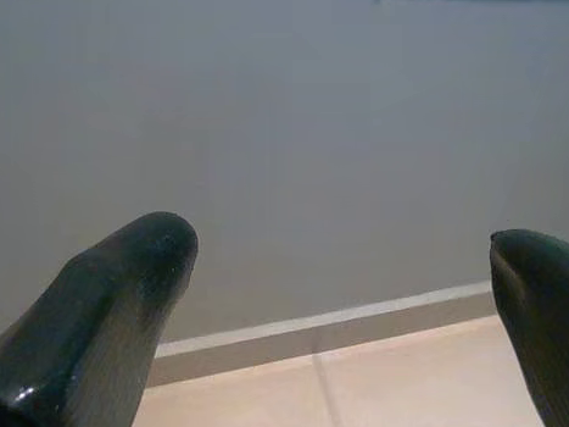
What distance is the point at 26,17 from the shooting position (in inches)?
16.48

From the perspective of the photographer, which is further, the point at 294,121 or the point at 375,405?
the point at 375,405

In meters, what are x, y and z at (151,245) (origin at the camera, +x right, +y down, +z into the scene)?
(-0.023, 0.006, 0.086)

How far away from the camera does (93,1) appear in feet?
1.387

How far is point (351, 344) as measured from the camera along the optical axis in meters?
0.958

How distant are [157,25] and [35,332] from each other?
439 millimetres

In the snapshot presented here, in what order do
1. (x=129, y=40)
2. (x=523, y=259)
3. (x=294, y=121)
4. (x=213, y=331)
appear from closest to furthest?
(x=523, y=259)
(x=129, y=40)
(x=294, y=121)
(x=213, y=331)

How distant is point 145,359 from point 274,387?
878 mm

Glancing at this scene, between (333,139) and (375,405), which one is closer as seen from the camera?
(333,139)

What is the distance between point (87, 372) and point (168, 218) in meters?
0.042

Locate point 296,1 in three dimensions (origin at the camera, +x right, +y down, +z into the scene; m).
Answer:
(0.011, -0.202, 0.466)

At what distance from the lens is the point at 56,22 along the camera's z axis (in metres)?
0.427

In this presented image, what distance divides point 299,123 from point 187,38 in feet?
0.531

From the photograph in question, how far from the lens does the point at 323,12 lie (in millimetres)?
480

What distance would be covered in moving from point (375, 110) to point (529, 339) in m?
0.519

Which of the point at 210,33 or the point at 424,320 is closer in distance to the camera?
the point at 210,33

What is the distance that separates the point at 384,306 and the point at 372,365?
0.444ft

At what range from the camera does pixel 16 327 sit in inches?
2.59

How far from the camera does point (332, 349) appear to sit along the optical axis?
0.955 meters

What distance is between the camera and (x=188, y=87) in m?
0.502

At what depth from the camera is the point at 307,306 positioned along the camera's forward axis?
0.850 meters

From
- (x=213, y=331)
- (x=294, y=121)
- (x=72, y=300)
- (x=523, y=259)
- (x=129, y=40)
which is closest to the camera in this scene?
(x=72, y=300)

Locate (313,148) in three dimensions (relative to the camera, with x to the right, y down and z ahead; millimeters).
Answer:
(35, -79, 598)
